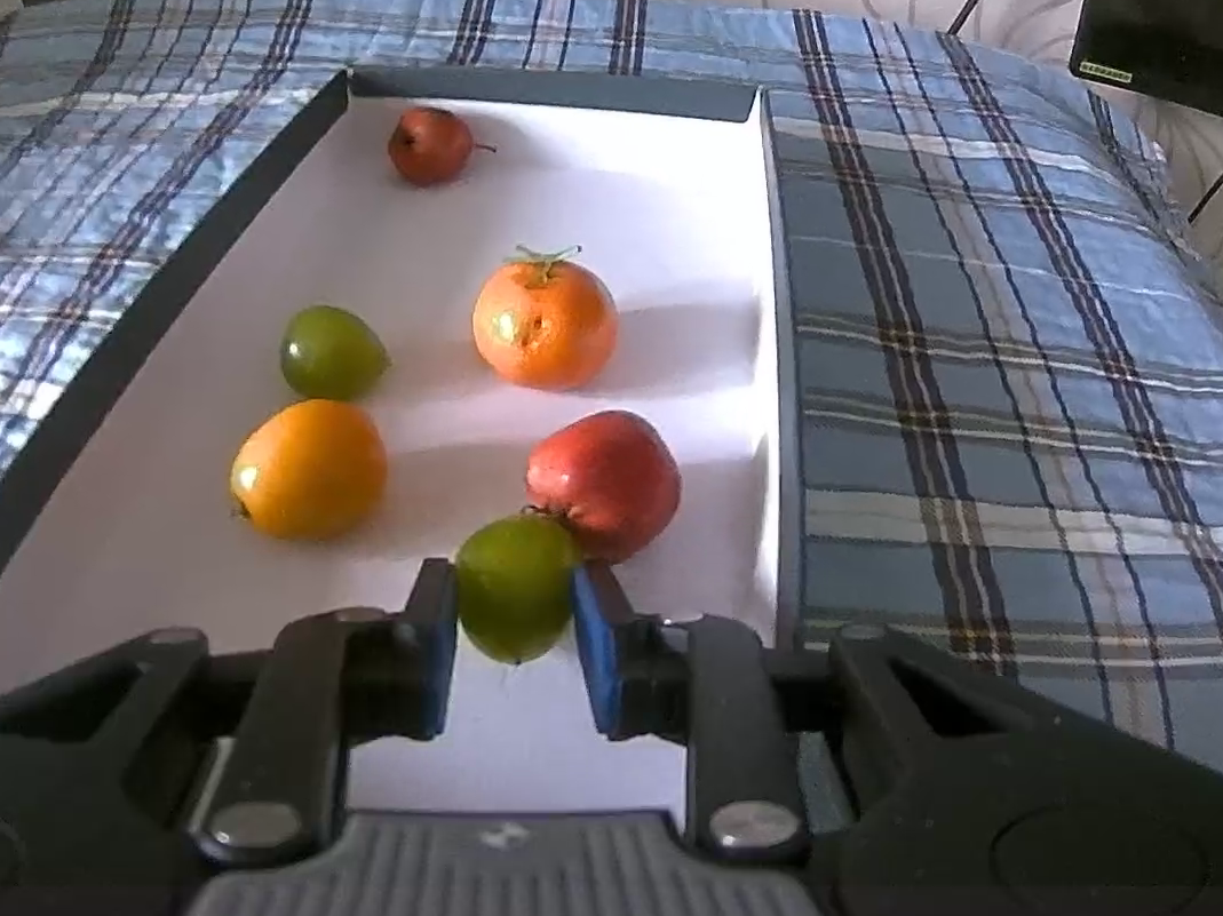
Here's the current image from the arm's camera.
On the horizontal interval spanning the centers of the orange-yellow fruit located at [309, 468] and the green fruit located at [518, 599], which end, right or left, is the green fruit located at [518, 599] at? right
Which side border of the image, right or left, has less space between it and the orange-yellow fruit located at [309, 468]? left
